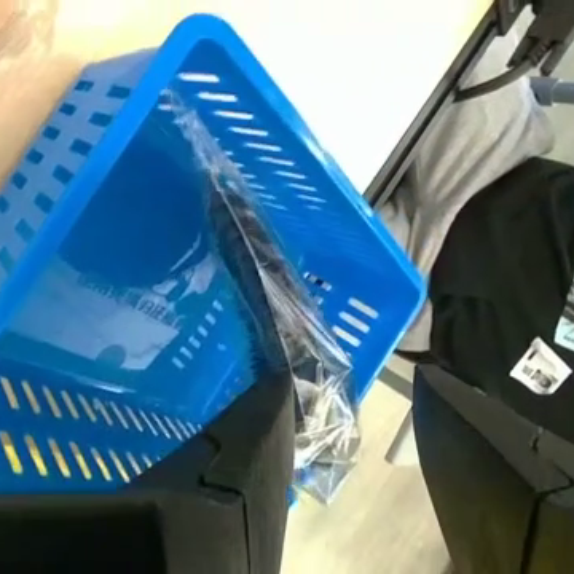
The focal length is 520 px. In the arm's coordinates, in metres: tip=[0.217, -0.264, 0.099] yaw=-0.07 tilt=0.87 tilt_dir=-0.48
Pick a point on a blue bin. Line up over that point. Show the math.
Blue bin: at (77, 342)
Going straight down, the gripper lands at: (101, 222)
Offset right in the picture ≈ -0.020 m
Offset up in the picture ≈ -0.038 m
Picture right, in the arm's axes = (cos(yaw), sin(yaw)) = (cos(-0.07), sin(-0.07)) = (0.998, -0.070)
Picture up, in the arm's axes = (-sin(yaw), cos(yaw)) = (0.070, 0.998)
Move = offset right × picture right + offset up × picture up = -0.020 × (0.998, -0.070) + (-0.038) × (0.070, 0.998) = (-0.023, -0.037) m
Goal = tip + move = (0.217, -0.264) + (-0.023, -0.037) = (0.194, -0.301) m
Length of the move = √((-0.023)² + (-0.037)²) = 0.044 m
Lined up to begin with (within 0.02 m)? 0.044 ≥ 0.02, so no
